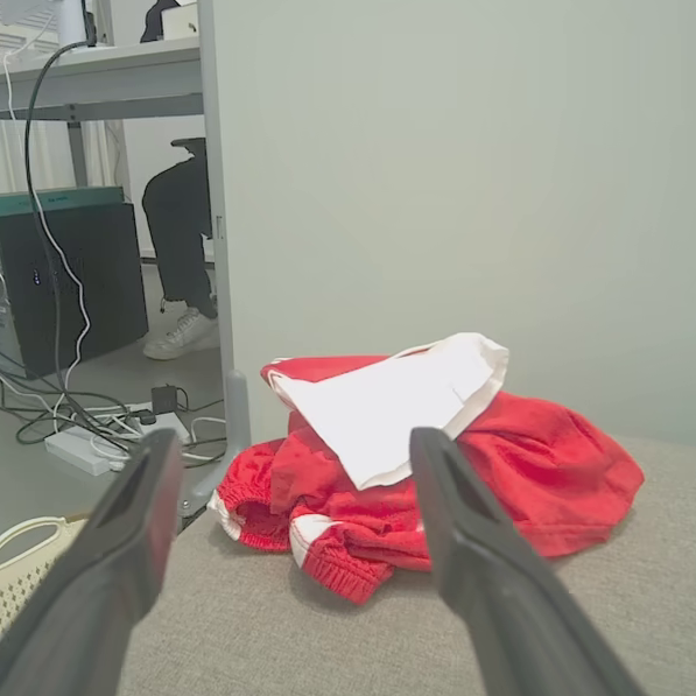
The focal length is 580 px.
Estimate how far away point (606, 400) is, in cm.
72.0
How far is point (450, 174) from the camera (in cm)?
70.5
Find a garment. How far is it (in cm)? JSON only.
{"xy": [175, 196], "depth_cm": 142.9}
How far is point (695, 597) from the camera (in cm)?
28.7
